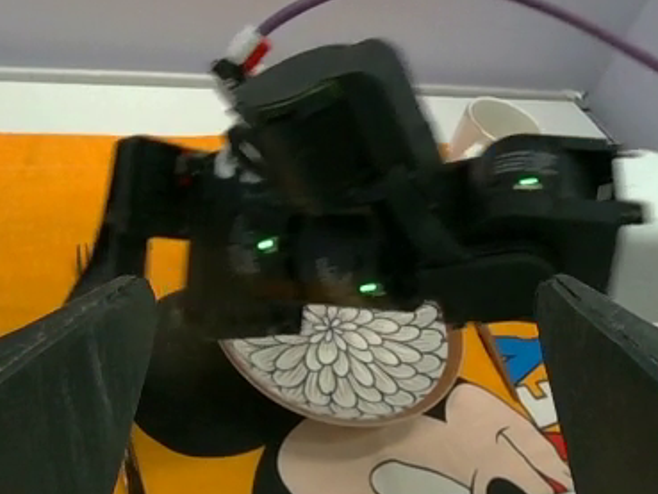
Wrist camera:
[request] Point column 496, row 395 farther than point column 386, row 90 by, in inches? Format: JSON
[reply] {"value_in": 11.9}
[request] I need the actual distance from point column 569, row 15 to point column 444, row 86, not the on-screen one. (Unit: inches) Format: JSON
[reply] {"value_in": 7.6}
[request] Based on this photo, what's the distance between point column 496, row 395 and point column 637, row 378, in inches? Format: JSON
[reply] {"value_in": 19.4}
[request] depth check: point column 307, row 352 vs point column 569, row 15, which is farther
Format: JSON
[reply] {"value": "point column 569, row 15"}
[request] How much distance lies between point column 307, row 352 and point column 386, row 90, point to point, in inches? Format: JSON
[reply] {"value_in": 12.1}
[request] How far from the camera would you say point column 444, row 86 is, in inches? Format: JSON
[reply] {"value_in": 36.2}
[request] which is nearer, point column 441, row 104 or point column 637, row 378
Format: JSON
[reply] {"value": "point column 637, row 378"}
